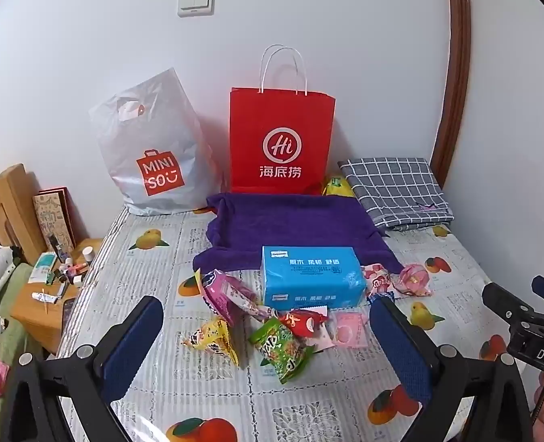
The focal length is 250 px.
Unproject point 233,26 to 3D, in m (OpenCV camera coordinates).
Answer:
(-0.089, -0.462, 0.448)

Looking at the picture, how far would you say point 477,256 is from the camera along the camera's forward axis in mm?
585

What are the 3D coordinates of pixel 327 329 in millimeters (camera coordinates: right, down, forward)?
(81, 158, 331)

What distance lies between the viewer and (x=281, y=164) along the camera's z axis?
55.5cm

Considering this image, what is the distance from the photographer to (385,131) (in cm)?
65.6

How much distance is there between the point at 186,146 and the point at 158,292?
28.3cm

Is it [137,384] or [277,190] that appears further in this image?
[277,190]

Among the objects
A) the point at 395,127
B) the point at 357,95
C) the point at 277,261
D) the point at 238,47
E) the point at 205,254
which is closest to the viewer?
the point at 277,261

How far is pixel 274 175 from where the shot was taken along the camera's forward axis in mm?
570

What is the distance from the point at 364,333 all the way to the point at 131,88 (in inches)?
22.13

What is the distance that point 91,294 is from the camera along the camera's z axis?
1.103 ft

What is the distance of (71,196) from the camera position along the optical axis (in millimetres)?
622

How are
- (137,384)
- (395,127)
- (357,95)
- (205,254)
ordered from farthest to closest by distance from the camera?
(395,127) > (357,95) > (205,254) > (137,384)

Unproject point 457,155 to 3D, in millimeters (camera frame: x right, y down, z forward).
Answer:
(629, -226, 648)

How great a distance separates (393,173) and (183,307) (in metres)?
0.643

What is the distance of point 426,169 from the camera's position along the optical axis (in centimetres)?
68.6

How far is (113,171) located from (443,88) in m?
0.986

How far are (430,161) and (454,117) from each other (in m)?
0.190

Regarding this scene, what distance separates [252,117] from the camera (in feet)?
1.585

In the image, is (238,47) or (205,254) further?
(238,47)

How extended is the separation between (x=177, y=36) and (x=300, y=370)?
70.3 cm

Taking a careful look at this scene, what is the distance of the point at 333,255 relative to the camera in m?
0.386

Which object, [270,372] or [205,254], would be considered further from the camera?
[205,254]
